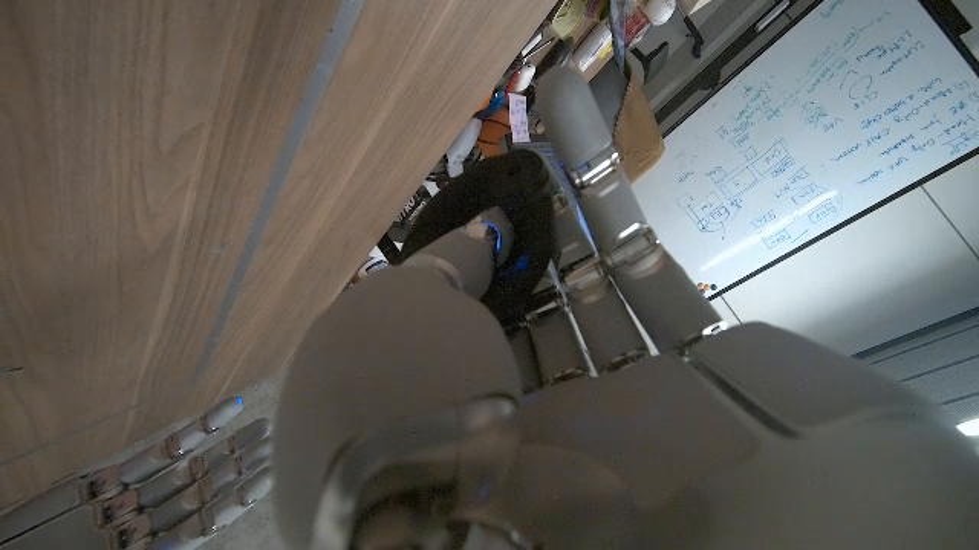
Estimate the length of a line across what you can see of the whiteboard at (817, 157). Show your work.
True size ≈ 76.5 cm
Opposite edges: (760, 56), (851, 217)
Apparent size = √((851 − 760)² + (217 − 56)²) = 185 px
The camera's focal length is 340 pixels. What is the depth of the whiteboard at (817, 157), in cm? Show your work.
Distance from the camera = focal length × true size / apparent size = 340 × 76.5 / 185 = 140.6 cm
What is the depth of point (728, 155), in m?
1.618
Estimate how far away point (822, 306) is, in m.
1.830
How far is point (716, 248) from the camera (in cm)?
174.5
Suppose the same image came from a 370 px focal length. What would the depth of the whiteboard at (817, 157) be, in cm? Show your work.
Distance from the camera = focal length × true size / apparent size = 370 × 76.5 / 185 = 153.0 cm
